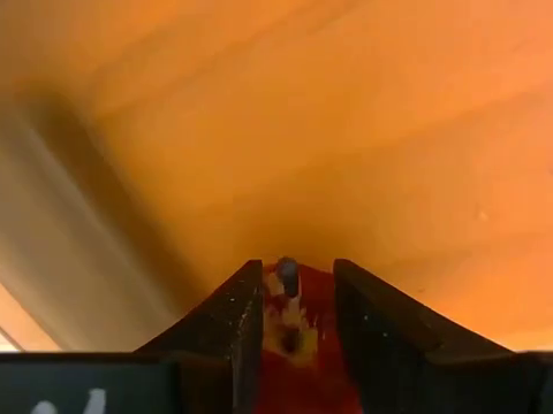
From the look of it, the surface at (386, 331) is 7 cm from the camera.
The depth gap between the surface at (389, 22) and the farther surface at (146, 102) is 2 cm.
The straight-line distance between the surface at (389, 298) and the surface at (446, 20) is 7 cm.
In this image, the depth of the surface at (389, 298) is roughly 8 cm.
Along the camera's viewing axis, the surface at (422, 292) is 14 cm out.
From where the picture was taken, the surface at (157, 174) is about 14 cm away.
